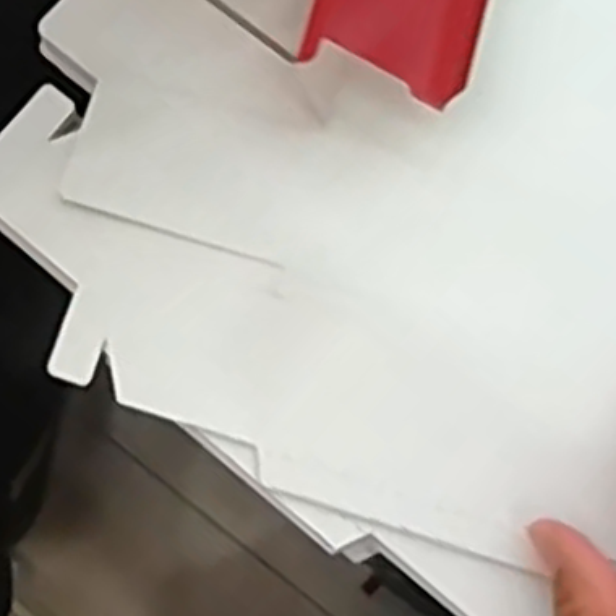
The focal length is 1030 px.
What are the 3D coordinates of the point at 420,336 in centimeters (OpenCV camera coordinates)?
(3.8, 0.9, 35.2)

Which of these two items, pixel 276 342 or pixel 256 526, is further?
pixel 256 526

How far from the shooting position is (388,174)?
0.355 meters

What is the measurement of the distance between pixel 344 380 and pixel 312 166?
7.3cm

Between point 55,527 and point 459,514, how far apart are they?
0.519m

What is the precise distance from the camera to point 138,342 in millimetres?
340

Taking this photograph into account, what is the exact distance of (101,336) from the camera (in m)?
0.339

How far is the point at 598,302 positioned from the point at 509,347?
1.35 inches

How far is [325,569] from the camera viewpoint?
0.821 metres

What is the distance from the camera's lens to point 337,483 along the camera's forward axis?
0.340 m

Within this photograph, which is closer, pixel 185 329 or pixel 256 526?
pixel 185 329

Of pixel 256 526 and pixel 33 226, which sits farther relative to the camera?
pixel 256 526

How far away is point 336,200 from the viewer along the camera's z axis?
1.157 feet

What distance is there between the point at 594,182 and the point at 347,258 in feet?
0.296

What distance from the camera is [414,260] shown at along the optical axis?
0.354 metres

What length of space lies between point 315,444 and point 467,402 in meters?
0.053

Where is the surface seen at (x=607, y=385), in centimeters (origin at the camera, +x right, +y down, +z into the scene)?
(9.9, 2.5, 35.3)

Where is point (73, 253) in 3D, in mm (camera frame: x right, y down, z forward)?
(-79, -18, 342)

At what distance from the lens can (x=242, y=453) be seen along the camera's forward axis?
13.34 inches

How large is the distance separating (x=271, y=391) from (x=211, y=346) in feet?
0.081

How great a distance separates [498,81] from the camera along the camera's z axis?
14.24 inches
